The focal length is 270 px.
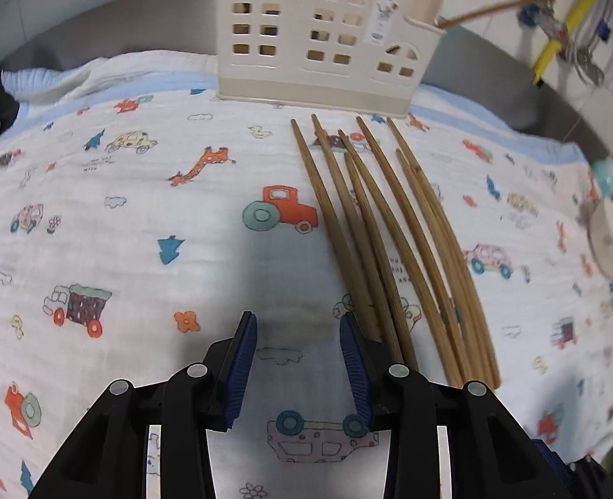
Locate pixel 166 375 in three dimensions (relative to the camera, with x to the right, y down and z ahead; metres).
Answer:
(-0.068, 0.062, 0.108)

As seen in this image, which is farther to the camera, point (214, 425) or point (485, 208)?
point (485, 208)

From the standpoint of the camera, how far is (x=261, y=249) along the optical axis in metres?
0.148

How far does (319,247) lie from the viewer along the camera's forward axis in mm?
154

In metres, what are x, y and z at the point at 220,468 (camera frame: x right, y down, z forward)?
(-0.040, 0.103, 0.091)

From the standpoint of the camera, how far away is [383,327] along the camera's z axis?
0.444 ft

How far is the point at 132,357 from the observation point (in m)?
0.108

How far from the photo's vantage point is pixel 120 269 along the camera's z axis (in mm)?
127

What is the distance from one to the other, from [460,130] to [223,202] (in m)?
0.278

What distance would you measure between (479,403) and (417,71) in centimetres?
25.2

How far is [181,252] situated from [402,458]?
13.9cm

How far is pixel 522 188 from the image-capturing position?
233 mm

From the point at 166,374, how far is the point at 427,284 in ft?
0.504

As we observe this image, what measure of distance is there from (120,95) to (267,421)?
1.068 feet

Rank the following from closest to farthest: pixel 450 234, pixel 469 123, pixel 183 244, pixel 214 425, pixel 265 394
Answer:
pixel 214 425 → pixel 265 394 → pixel 183 244 → pixel 450 234 → pixel 469 123

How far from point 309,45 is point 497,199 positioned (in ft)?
0.716

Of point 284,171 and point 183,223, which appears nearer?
point 183,223

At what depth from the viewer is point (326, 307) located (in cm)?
13.8

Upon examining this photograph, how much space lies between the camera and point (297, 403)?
0.113m

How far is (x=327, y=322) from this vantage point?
13.4 centimetres

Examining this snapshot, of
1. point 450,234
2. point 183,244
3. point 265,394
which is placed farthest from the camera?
point 450,234

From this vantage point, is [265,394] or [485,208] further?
[485,208]

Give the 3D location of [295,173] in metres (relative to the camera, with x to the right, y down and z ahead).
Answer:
(-0.008, -0.052, 0.179)
